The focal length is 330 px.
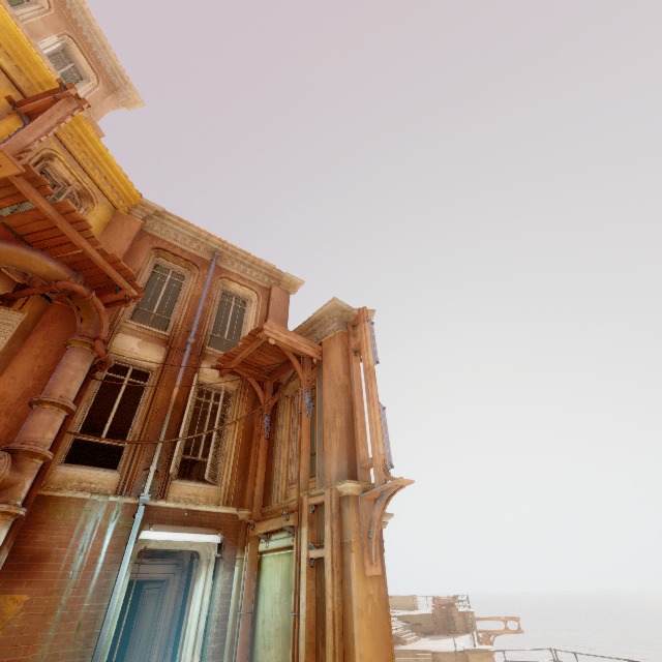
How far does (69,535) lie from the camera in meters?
6.01

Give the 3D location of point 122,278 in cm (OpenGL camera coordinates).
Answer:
(-484, 121, -769)

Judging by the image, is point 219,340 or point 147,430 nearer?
point 147,430

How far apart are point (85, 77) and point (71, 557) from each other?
1654 centimetres

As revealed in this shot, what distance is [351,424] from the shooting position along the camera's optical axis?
7.27m

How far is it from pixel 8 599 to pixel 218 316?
307 inches

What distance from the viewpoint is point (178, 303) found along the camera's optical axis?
10422 millimetres

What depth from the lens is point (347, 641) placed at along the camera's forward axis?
5.03 meters

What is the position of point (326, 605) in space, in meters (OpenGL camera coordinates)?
(-0.07, -4.37, -5.27)

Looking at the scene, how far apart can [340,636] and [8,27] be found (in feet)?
44.5

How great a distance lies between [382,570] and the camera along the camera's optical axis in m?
5.67

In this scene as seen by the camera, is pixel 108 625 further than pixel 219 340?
No

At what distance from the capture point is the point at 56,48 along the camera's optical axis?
1182cm

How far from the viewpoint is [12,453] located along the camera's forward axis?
562cm

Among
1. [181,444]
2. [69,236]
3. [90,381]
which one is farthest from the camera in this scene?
[181,444]

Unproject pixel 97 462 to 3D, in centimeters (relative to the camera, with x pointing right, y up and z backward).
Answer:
(-936, -529, -1328)

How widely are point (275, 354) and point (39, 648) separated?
21.9 ft

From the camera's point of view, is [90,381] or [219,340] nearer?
[90,381]

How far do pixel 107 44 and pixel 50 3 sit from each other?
6.13 feet

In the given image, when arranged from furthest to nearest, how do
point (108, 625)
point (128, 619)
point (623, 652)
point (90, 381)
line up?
point (623, 652) → point (128, 619) → point (90, 381) → point (108, 625)

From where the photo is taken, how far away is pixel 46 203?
615 cm

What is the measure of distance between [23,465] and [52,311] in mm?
3613

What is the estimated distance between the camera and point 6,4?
31.2 ft
